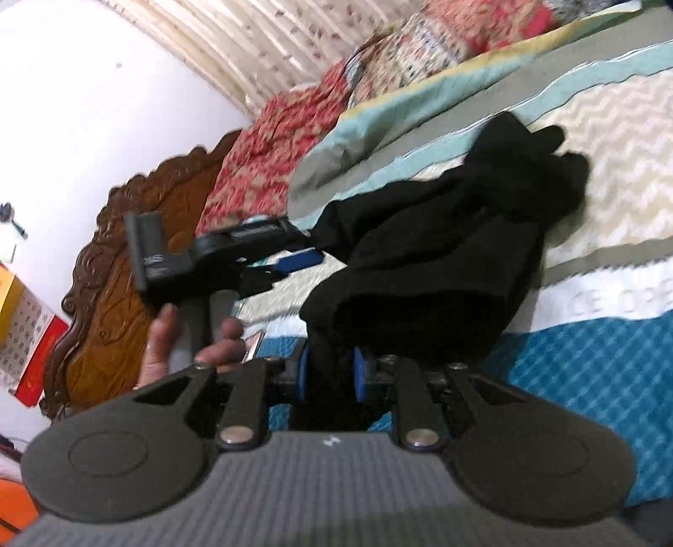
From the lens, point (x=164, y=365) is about 20.9 centimetres away.
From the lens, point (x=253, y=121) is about 152.8 centimetres away.
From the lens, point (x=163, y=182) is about 111.2 centimetres away.
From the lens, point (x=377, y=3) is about 95.9 centimetres away.
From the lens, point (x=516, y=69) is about 46.6 centimetres away.
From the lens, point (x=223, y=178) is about 127.2 centimetres away.
